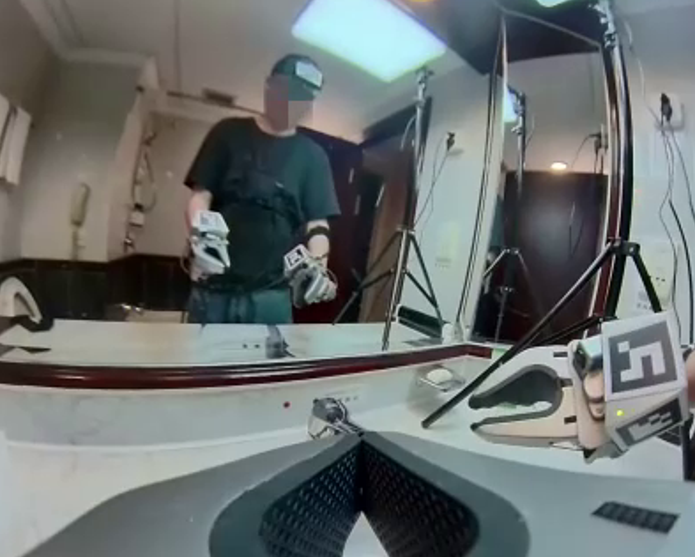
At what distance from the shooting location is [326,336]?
926 mm

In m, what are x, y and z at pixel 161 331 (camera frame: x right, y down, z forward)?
(-0.595, 0.161, 0.751)

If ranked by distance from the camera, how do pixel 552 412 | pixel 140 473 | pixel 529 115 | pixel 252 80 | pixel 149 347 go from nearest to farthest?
pixel 552 412, pixel 140 473, pixel 149 347, pixel 529 115, pixel 252 80

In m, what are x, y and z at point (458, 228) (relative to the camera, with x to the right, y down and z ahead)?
(0.445, -0.204, 1.018)

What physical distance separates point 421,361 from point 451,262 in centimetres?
60.3

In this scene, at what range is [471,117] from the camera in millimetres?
992

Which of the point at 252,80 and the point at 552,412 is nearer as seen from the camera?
the point at 552,412

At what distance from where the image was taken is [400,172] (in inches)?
67.32

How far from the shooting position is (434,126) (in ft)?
3.723

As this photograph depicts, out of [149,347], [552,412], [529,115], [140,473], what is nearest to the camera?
[552,412]

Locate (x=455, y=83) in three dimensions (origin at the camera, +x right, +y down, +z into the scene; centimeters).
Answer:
(49.1, -92.0, 105.4)

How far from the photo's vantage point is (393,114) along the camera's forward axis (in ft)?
5.284

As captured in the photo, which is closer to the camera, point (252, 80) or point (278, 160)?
point (278, 160)

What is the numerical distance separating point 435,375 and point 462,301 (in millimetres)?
549

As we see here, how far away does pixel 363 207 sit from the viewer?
192.4 cm

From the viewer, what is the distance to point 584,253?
69.9 centimetres

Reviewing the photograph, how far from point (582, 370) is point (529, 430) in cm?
7.0

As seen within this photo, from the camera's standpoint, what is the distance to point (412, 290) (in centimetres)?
119.2

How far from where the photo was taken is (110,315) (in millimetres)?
1355

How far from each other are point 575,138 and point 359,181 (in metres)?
1.420

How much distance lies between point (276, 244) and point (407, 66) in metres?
0.787

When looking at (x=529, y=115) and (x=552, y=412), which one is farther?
(x=529, y=115)

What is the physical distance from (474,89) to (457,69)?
18.5 centimetres
